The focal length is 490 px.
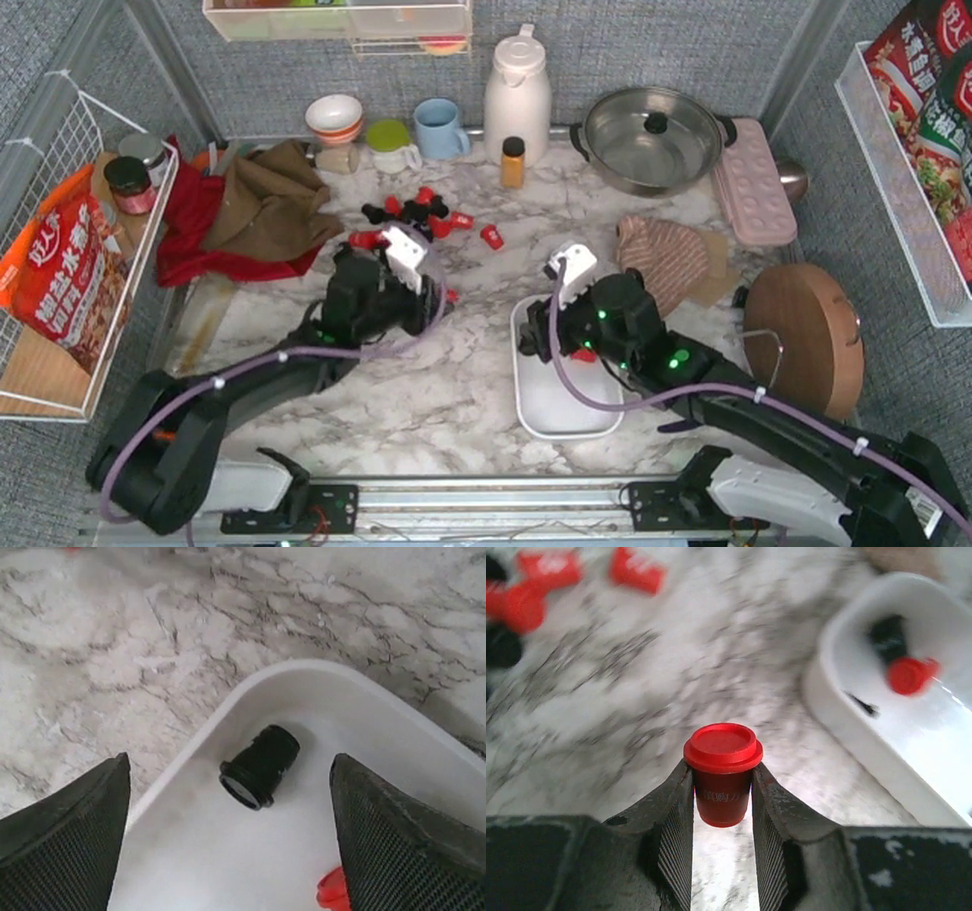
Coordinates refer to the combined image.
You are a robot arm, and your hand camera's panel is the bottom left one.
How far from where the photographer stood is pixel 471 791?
243 mm

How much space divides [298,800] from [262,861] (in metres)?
0.041

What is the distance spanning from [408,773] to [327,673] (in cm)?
9.4

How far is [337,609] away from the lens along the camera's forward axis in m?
0.321

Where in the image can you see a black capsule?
[260, 767]

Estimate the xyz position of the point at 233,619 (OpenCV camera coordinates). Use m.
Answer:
(-0.007, -0.073, 0.323)

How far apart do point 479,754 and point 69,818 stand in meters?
0.268

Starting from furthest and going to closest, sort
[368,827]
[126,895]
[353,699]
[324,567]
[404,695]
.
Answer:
[324,567]
[404,695]
[126,895]
[353,699]
[368,827]

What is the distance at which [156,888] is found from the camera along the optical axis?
0.932 feet

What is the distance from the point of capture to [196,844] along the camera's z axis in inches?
11.34

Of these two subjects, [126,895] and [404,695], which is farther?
[404,695]

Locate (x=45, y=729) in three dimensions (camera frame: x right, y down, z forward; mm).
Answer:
(-127, 0, 312)

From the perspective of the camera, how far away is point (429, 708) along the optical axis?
11.98 inches

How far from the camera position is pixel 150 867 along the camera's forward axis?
0.285m

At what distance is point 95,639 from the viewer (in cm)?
32.4

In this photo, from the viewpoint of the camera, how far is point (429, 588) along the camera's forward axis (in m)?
0.322

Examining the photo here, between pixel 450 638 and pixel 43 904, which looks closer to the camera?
pixel 43 904

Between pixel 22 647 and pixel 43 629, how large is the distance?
0.74 inches
